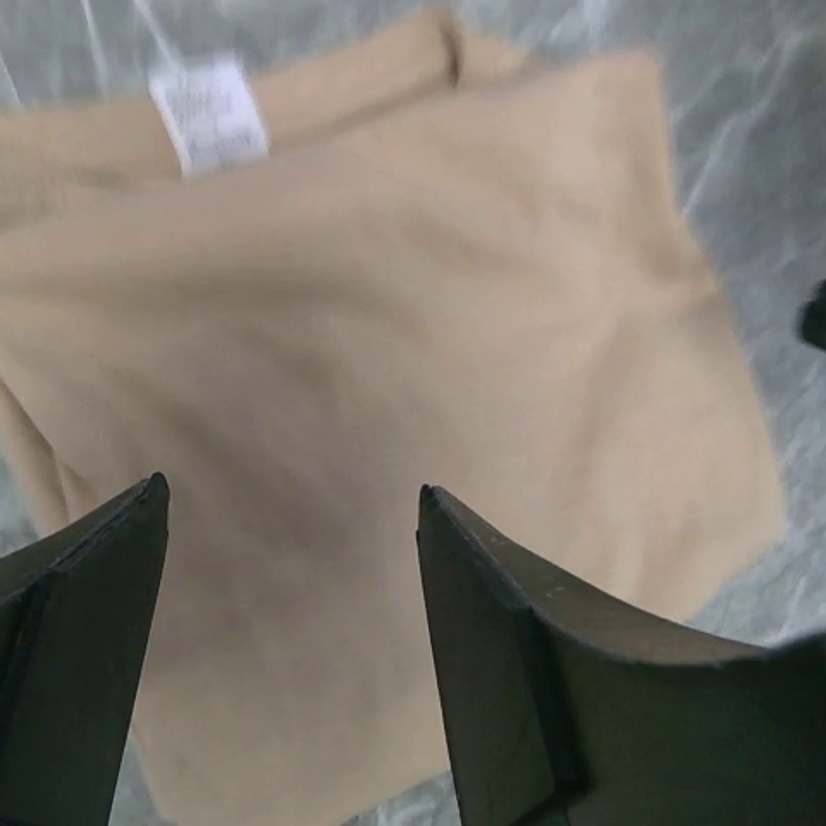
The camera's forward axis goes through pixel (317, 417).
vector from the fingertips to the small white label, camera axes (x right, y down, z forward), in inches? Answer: [-1.2, -4.7, 2.6]
